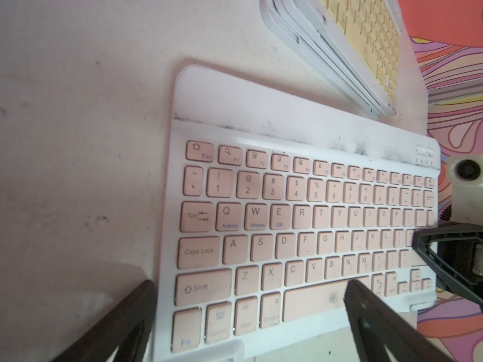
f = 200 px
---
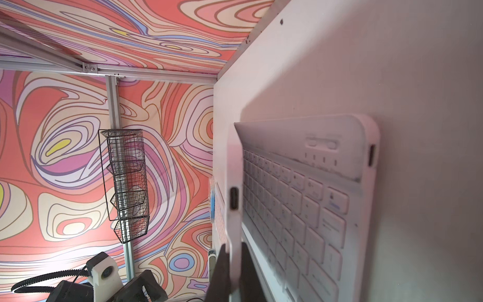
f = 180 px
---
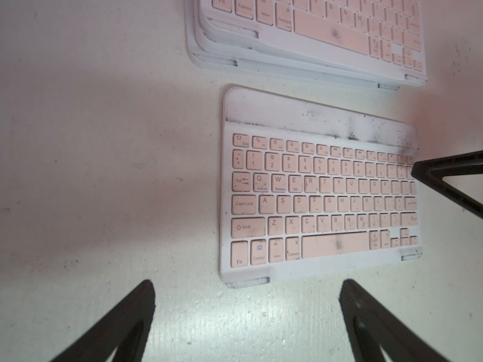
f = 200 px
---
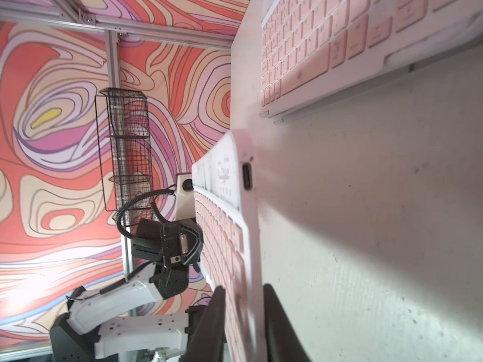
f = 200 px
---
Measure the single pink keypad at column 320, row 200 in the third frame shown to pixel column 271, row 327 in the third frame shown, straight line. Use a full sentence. The 3D distance between the single pink keypad at column 320, row 200 in the third frame shown and pixel column 271, row 327 in the third frame shown comes to 4.4 inches.
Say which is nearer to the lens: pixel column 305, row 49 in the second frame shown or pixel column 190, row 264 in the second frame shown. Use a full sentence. Depth-wise, of pixel column 305, row 49 in the second frame shown and pixel column 190, row 264 in the second frame shown, the nearer is pixel column 305, row 49 in the second frame shown.
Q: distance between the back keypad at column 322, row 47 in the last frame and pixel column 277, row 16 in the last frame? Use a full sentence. A string stretched from the back keypad at column 322, row 47 in the last frame to pixel column 277, row 16 in the last frame would measure 4.7 inches.
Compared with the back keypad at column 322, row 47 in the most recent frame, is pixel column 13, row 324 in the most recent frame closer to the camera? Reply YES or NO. NO
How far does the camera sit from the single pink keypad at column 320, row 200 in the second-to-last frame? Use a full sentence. Along the camera's viewing axis, the single pink keypad at column 320, row 200 in the second-to-last frame is 7.6 inches out.
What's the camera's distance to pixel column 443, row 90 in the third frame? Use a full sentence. Pixel column 443, row 90 in the third frame is at a depth of 10.9 inches.
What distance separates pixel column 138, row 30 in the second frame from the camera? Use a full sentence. Pixel column 138, row 30 in the second frame sits 13.4 inches from the camera.
